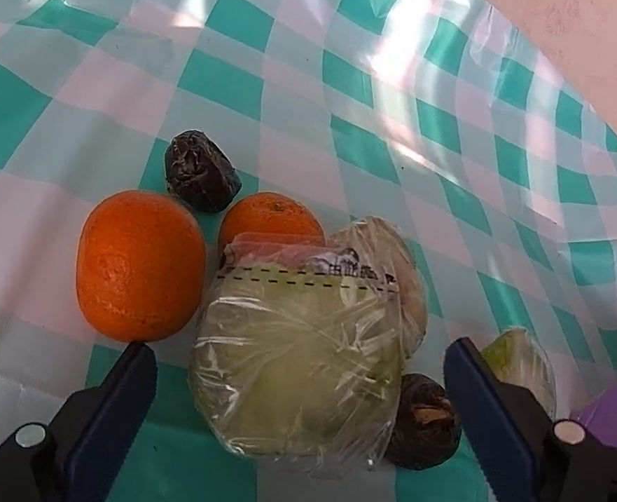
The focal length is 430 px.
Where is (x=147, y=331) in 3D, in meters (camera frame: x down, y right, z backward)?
(0.022, -0.044, -0.111)

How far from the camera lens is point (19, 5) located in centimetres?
19.3

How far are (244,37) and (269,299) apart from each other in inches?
11.21

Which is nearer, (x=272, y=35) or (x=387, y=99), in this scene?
(x=272, y=35)

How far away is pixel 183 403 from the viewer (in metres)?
0.125

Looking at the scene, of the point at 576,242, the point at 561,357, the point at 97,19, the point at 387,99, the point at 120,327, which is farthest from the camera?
the point at 576,242

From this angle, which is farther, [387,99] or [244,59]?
[387,99]

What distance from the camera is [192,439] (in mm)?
119

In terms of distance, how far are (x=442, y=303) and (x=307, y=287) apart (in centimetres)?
14.6

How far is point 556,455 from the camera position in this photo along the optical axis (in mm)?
65

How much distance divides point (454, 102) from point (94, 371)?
457 millimetres

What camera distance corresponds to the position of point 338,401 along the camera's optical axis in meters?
0.115

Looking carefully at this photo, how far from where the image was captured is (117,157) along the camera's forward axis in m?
0.173

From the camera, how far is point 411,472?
15.3 centimetres

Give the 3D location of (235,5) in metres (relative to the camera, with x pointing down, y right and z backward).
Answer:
(-0.213, -0.063, -0.331)

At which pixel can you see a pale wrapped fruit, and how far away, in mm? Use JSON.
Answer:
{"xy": [406, 264], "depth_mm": 182}

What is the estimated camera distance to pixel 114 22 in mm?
241

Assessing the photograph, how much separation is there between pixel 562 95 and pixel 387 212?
16.68 inches
